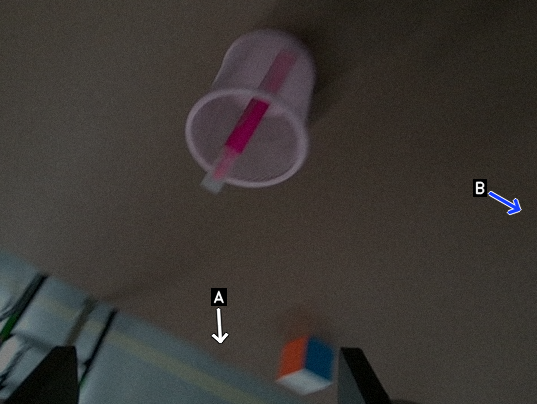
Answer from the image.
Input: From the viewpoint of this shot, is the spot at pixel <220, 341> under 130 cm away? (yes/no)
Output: yes
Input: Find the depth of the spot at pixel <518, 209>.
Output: 45.0 cm from the camera.
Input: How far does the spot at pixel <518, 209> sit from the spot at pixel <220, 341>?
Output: I'd say 52.5 cm.
